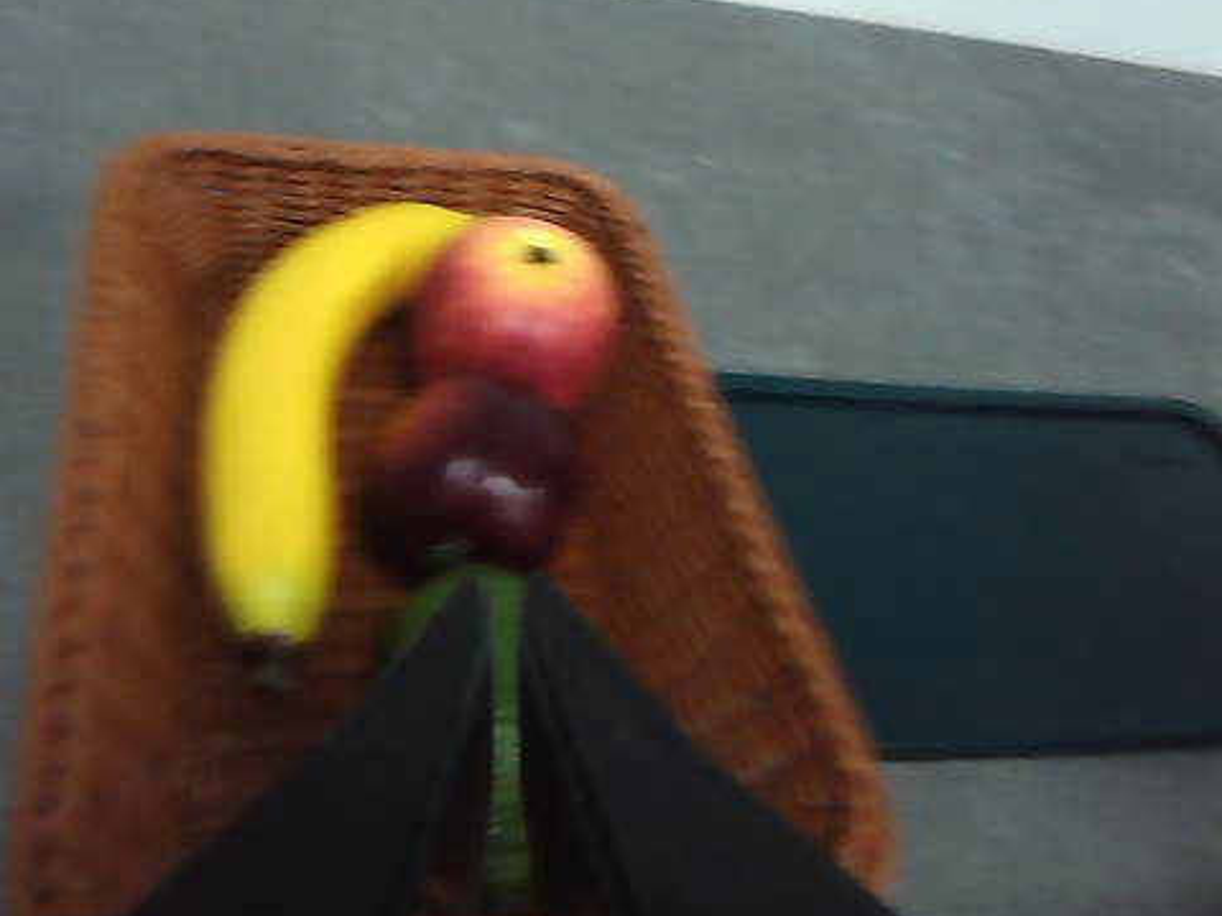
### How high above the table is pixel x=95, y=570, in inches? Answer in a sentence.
It's 2.4in up.

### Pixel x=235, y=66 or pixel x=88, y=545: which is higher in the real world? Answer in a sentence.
Pixel x=88, y=545 is higher.

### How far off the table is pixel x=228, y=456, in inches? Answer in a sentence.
It's 1.8in up.

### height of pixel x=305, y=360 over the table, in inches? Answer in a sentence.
It's 2.0in up.

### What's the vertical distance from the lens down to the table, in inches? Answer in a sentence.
It's 11.9in up.

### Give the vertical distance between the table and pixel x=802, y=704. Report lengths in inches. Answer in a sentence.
It's 2.3in up.

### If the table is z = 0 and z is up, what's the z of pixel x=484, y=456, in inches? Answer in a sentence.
Its height is 2.5in.

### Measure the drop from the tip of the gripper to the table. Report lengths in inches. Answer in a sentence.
The drop is 7.9in.

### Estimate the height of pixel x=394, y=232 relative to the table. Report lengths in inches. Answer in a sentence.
Its height is 2.2in.

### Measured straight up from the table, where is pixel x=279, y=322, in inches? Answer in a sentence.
Its height is 2.1in.

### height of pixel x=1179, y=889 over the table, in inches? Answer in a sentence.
Its height is 0.0in.

